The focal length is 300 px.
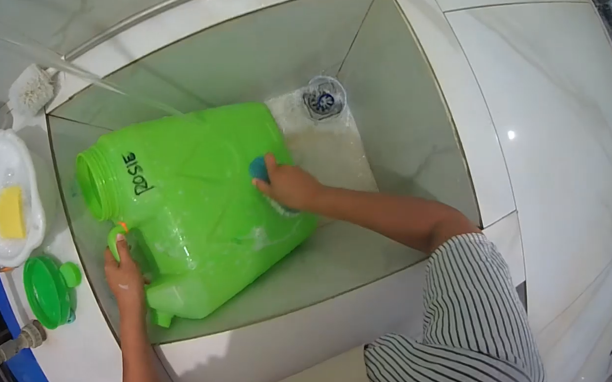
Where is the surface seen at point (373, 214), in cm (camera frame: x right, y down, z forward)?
(8.8, 3.1, 38.9)

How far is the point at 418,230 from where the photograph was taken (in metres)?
0.344

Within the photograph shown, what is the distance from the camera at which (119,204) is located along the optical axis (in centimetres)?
38.2

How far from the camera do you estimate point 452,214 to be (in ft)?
1.054

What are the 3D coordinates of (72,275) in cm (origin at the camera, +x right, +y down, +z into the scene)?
(-34.3, 13.1, 34.0)

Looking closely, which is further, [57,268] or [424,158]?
[424,158]

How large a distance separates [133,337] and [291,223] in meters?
0.346

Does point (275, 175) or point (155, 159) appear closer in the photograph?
point (155, 159)

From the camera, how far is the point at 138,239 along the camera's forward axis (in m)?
0.494

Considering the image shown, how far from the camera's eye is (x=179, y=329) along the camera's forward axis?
0.401 meters

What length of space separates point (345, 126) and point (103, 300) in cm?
68.3

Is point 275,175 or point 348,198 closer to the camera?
point 348,198

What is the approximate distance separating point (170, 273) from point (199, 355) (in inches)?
5.39

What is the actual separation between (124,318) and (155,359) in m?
0.084

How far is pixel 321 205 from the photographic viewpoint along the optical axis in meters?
0.449

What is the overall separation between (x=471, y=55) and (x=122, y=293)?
24.34 inches

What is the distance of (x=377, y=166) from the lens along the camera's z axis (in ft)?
2.482

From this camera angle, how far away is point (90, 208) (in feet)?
1.347

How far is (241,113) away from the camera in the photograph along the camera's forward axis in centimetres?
55.2

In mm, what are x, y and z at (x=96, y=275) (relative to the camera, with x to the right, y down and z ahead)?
(-322, 136, 378)

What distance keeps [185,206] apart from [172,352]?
224 mm
